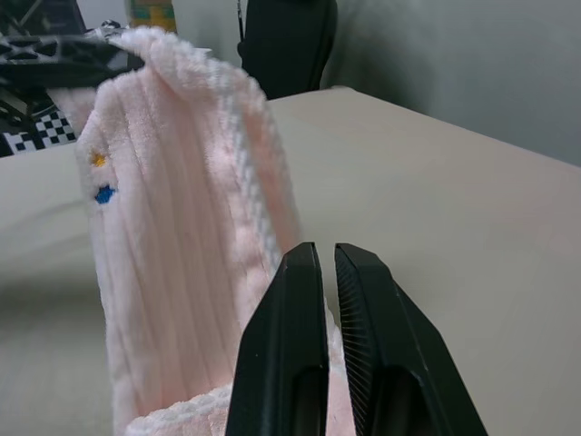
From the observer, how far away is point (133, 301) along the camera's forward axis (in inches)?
6.49

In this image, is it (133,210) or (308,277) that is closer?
(308,277)

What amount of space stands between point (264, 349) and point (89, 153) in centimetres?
14.3

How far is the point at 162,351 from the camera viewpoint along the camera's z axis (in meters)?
0.167

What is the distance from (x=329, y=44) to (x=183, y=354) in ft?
2.561

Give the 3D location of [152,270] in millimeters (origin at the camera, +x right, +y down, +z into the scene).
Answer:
(-63, 25, 169)

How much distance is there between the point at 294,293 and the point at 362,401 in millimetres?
23

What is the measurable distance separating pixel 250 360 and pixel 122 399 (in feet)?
0.413

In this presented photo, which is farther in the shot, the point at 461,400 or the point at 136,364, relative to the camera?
the point at 136,364

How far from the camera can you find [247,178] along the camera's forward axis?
168 millimetres

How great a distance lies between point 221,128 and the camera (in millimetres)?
176

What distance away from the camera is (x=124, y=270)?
165 millimetres

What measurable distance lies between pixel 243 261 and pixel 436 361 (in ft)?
0.400

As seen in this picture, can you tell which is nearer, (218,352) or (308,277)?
(308,277)

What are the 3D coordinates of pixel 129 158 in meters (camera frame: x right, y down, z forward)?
(-0.072, -0.027, 0.164)

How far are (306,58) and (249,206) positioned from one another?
74.4 centimetres

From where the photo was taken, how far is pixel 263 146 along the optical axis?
0.186m

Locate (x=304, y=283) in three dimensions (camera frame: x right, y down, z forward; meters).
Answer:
(0.004, 0.013, 0.072)

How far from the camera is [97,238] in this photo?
168 millimetres

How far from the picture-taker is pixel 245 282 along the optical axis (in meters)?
0.173

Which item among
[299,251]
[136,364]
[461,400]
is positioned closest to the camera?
[461,400]

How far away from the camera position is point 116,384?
0.511 feet

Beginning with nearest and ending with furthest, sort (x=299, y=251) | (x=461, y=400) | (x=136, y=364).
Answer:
(x=461, y=400), (x=299, y=251), (x=136, y=364)
